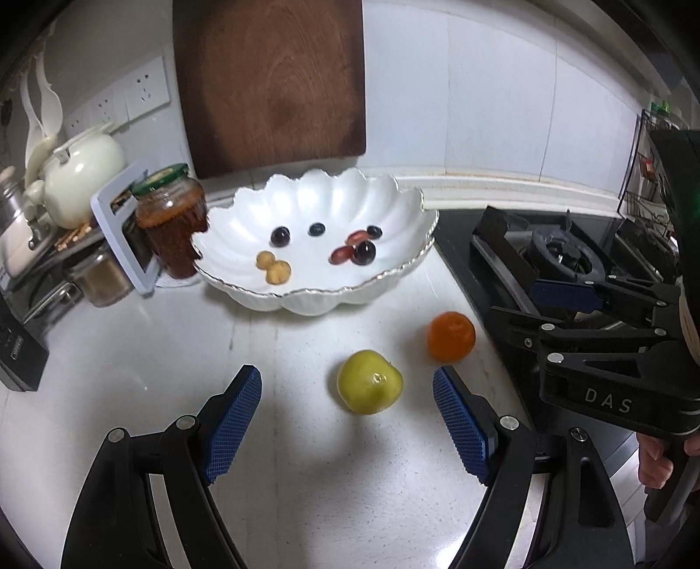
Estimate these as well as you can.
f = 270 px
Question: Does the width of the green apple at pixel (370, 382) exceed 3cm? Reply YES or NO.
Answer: YES

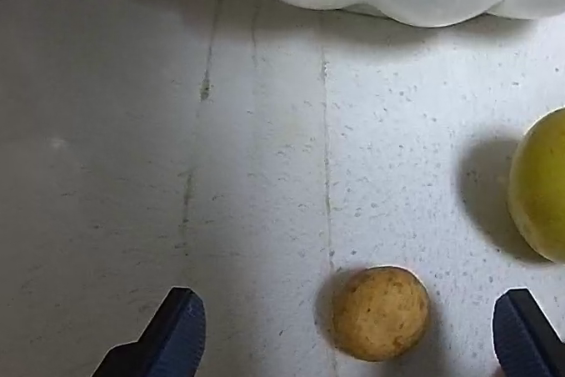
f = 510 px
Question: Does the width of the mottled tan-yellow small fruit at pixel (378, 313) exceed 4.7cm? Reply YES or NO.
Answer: NO

